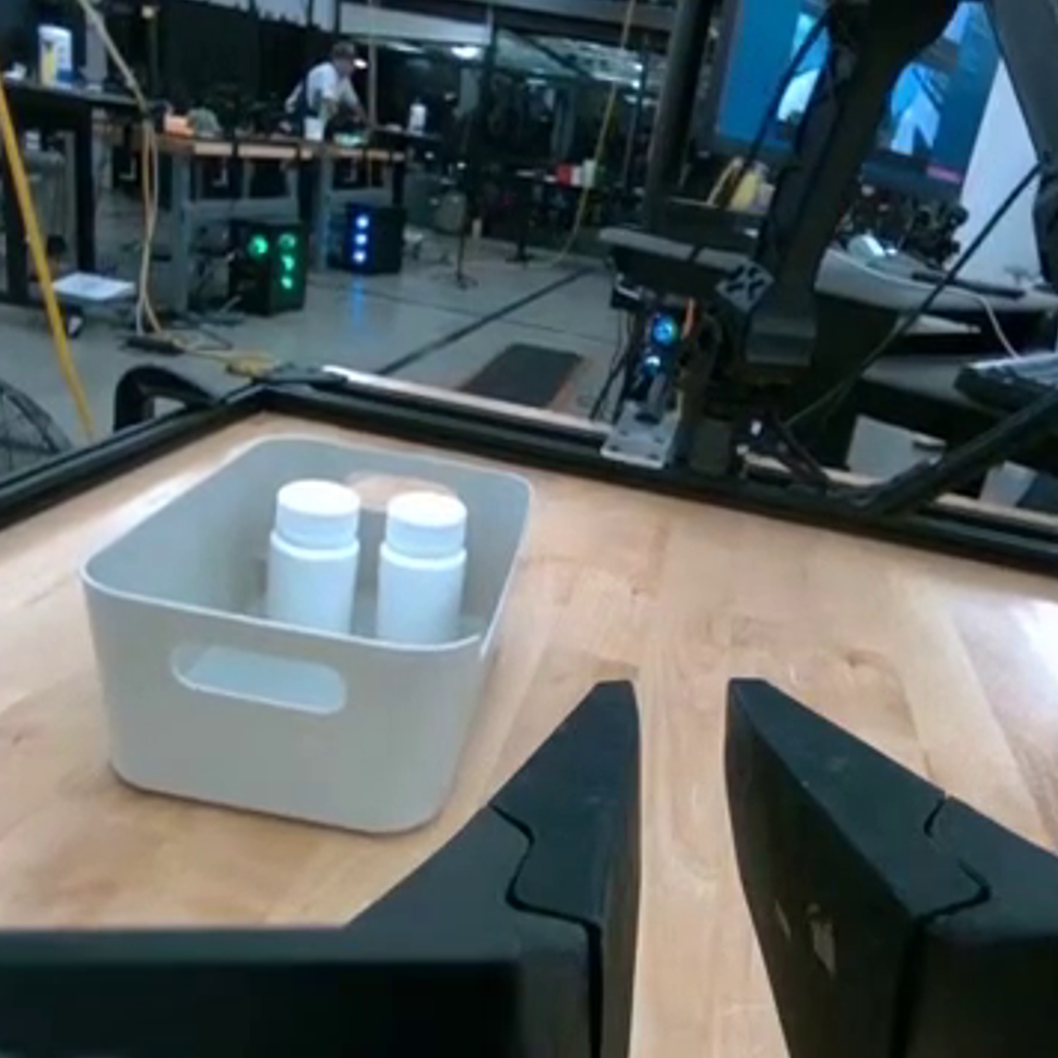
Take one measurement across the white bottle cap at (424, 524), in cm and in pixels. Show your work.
Actual size ≈ 3.5 cm
Endpoints: (387, 524), (465, 524)
Apparent size = 465 - 387 = 78 px
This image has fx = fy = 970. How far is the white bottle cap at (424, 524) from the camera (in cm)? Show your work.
Depth = focal length × actual size / apparent size = 970 × 3.5 / 78 = 43.5 cm
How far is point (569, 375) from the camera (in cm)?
350.6
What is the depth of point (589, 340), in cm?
388.2
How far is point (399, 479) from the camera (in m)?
0.493
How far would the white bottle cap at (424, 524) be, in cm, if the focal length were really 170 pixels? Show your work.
Depth = focal length × actual size / apparent size = 170 × 3.5 / 78 = 7.6 cm
